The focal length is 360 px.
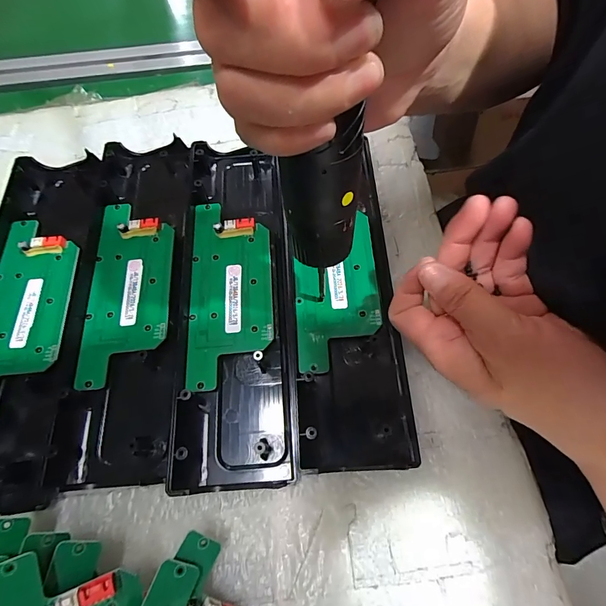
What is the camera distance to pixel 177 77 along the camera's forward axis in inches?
14.06

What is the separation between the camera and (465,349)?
0.176 meters

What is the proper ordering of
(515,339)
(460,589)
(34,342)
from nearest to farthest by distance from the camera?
(515,339)
(460,589)
(34,342)

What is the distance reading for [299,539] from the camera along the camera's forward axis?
0.193 metres

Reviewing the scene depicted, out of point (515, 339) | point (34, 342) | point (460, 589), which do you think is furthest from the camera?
point (34, 342)

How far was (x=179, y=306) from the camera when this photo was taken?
23.9cm

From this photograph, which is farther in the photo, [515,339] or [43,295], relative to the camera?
[43,295]

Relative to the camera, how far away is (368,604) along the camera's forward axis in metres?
0.182

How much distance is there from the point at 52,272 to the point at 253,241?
141 millimetres

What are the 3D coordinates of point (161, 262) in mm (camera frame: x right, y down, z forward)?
(-99, -28, 253)

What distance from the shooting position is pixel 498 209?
0.176 m

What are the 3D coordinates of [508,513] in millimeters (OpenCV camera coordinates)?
(108, 110, 190)

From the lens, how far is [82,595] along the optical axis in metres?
0.154

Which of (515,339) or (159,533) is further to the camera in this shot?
(159,533)

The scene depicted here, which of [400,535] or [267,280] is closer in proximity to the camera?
[400,535]

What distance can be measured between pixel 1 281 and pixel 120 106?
0.188m

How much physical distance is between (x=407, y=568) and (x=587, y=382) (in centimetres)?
12.6

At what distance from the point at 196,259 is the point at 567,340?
217 mm

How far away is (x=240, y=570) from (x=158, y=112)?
353 mm

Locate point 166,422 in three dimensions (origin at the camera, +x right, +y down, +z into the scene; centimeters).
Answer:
(-8.0, 7.0, 21.3)

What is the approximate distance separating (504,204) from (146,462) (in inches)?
9.23

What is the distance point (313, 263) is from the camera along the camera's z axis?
18.6cm

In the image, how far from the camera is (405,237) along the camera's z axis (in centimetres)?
26.3
